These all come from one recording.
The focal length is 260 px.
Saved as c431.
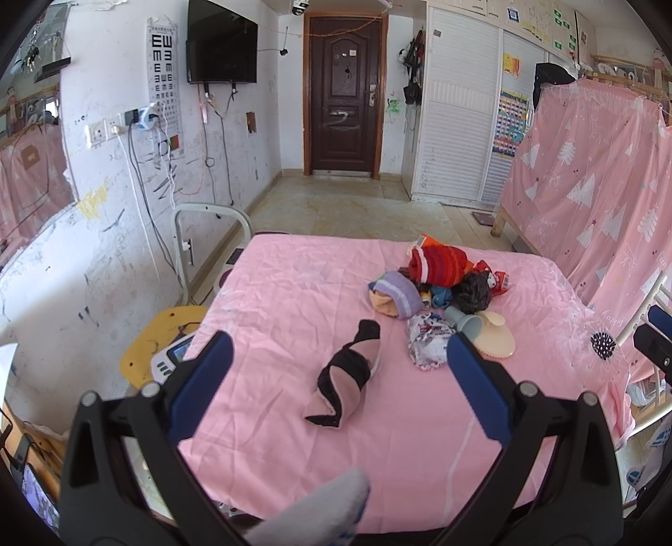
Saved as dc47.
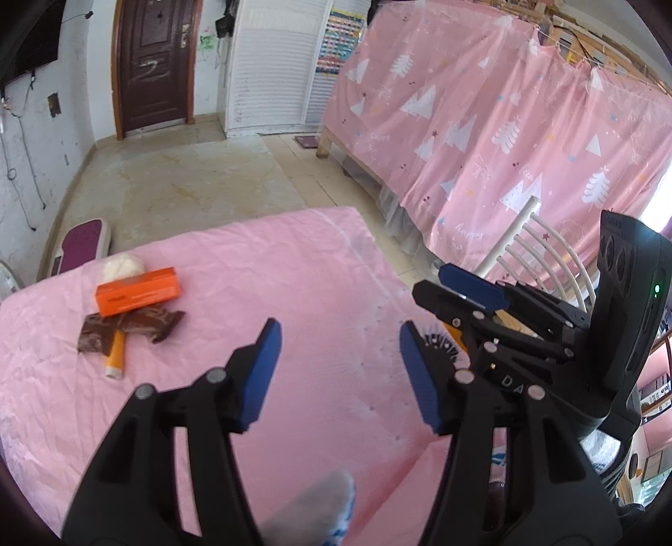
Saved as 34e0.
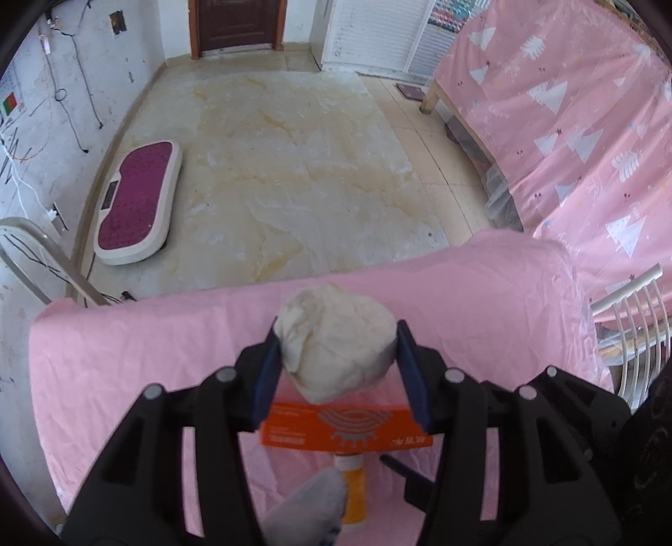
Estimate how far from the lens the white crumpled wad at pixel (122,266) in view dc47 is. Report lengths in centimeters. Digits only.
19.1
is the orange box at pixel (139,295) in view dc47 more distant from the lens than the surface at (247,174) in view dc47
No
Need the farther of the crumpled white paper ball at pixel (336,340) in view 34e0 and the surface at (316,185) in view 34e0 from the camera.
surface at (316,185) in view 34e0
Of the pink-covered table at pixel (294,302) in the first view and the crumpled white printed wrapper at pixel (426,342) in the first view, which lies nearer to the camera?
crumpled white printed wrapper
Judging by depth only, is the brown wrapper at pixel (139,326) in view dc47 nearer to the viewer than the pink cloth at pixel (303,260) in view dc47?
Yes
